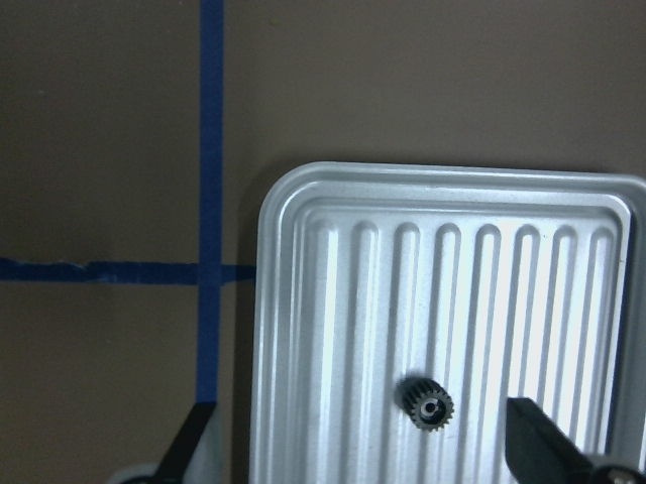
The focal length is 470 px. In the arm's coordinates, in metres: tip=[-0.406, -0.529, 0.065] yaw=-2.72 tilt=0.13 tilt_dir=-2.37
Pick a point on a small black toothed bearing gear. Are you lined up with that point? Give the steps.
Small black toothed bearing gear: at (427, 402)
Going straight down, the gripper lands at: (334, 359)
Error right in the image ≈ 0.042 m
Error up in the image ≈ -0.020 m
Image right, in the arm's axes = (cos(yaw), sin(yaw)) = (cos(-2.72), sin(-2.72)) = (-0.912, -0.409)
Image up, in the arm's axes = (-sin(yaw), cos(yaw)) = (0.409, -0.912)
Move = error right × image right + error up × image up = 0.042 × (-0.912, -0.409) + (-0.020) × (0.409, -0.912) = (-0.046, 0.001) m
Target = tip + move = (-0.406, -0.529) + (-0.046, 0.001) = (-0.452, -0.528) m
Length of the move = √((-0.046)² + 0.001²) = 0.046 m
Lined up (within 0.02 m)? 0.046 ≥ 0.02, so no
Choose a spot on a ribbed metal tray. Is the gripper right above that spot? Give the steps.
Ribbed metal tray: at (474, 279)
Going straight down, the gripper lands at: (334, 359)
Error right in the image ≈ 0.069 m
Error up in the image ≈ 0.036 m
Image right, in the arm's axes = (cos(yaw), sin(yaw)) = (cos(-2.72), sin(-2.72)) = (-0.912, -0.409)
Image up, in the arm's axes = (-sin(yaw), cos(yaw)) = (0.409, -0.912)
Move = error right × image right + error up × image up = 0.069 × (-0.912, -0.409) + 0.036 × (0.409, -0.912) = (-0.048, -0.061) m
Target = tip + move = (-0.406, -0.529) + (-0.048, -0.061) = (-0.454, -0.590) m
Length of the move = √((-0.048)² + (-0.061)²) = 0.078 m
Lined up (within 0.02 m)? 0.078 ≥ 0.02, so no
